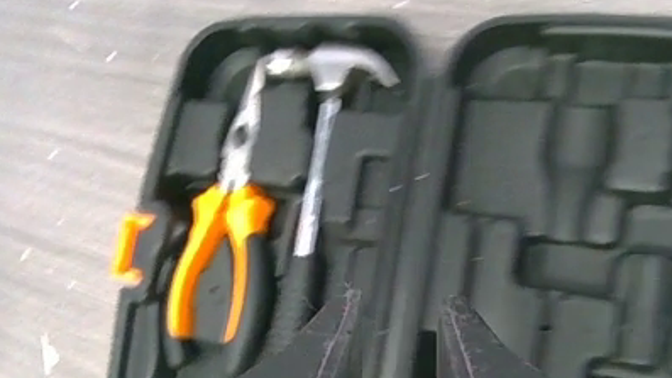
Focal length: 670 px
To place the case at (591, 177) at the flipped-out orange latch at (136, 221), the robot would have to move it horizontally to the left in the image.
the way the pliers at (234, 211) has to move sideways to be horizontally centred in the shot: right.
